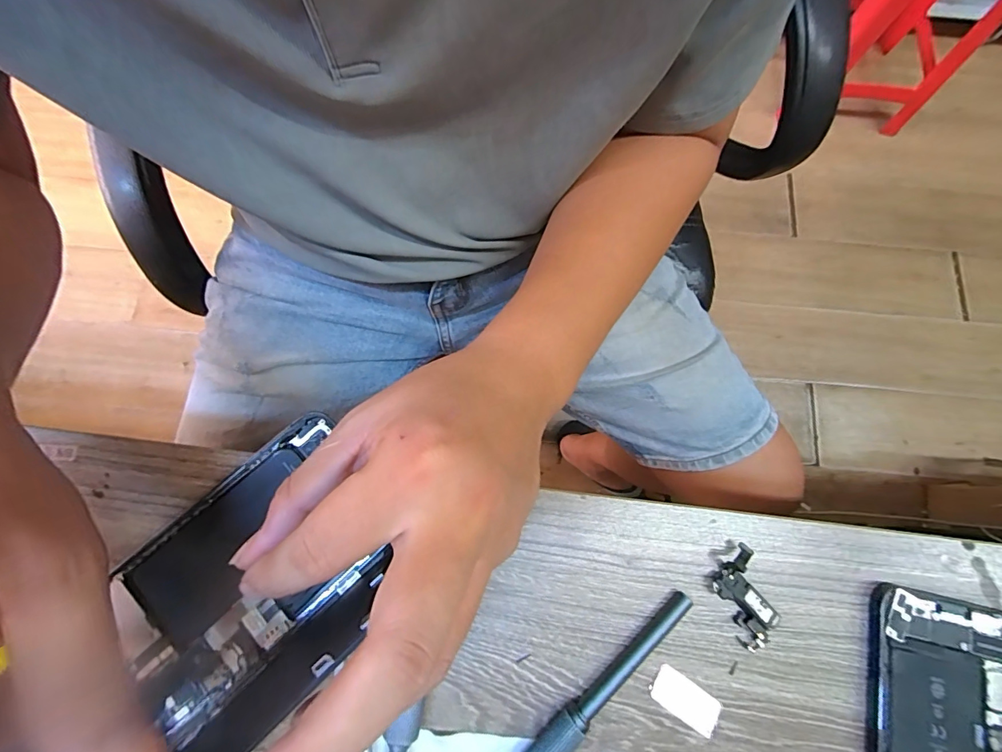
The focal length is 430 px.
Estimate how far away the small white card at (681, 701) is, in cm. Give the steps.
Edges: (654, 678), (717, 723)
True size ≈ 3.6 cm
Apparent size = √((717 - 654)² + (723 - 678)²) = 77 px
Depth = focal length × true size / apparent size = 430 × 3.6 / 77 = 20.1 cm
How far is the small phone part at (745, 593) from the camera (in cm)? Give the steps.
Edges: (729, 560), (762, 648)
True size ≈ 4.4 cm
Apparent size = √((762 - 729)² + (648 - 560)²) = 94 px
Depth = focal length × true size / apparent size = 430 × 4.4 / 94 = 20.1 cm
